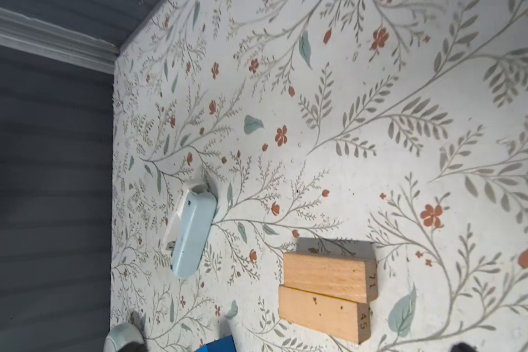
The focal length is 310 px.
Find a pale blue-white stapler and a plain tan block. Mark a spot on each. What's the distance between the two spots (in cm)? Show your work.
Pale blue-white stapler: pixel (187, 230), depth ≈ 32.9 cm
Plain tan block: pixel (329, 315), depth ≈ 20.9 cm
Offset across the image ≈ 14.5 cm
Depth offset = 32.9 - 20.9 = 12.0 cm
Straight-line distance = sqrt(offset across the image^2 + depth offset^2) = sqrt(14.5^2 + 12.0^2) = 18.8 cm
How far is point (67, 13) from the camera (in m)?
0.564
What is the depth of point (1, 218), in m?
0.556
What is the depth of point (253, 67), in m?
0.302
